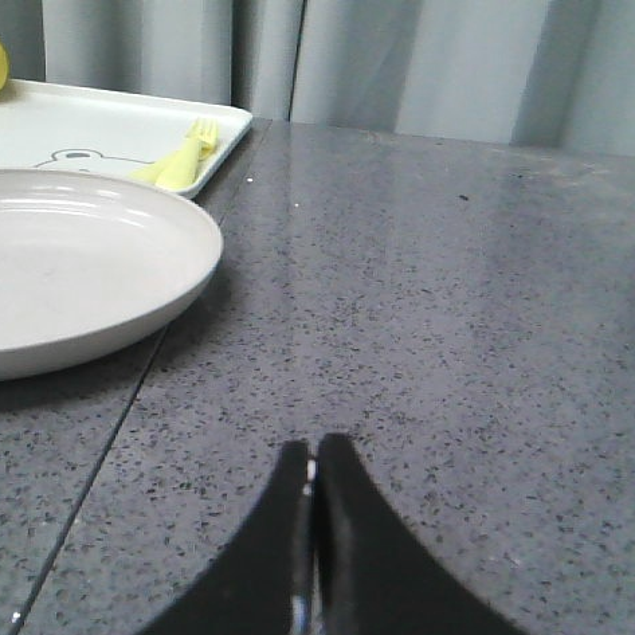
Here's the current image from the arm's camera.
Input: To get the tool pointing straight at the small yellow fork at pixel column 185, row 156, which way do I go and by how much?
Options: right by 9.7 cm / up by 0.5 cm | left by 9.7 cm / up by 0.5 cm
Output: left by 9.7 cm / up by 0.5 cm
Input: Would moving the gripper 31 cm in its pointing direction leave it still before the small yellow fork at pixel column 185, row 156?
Options: No | Yes
Output: Yes
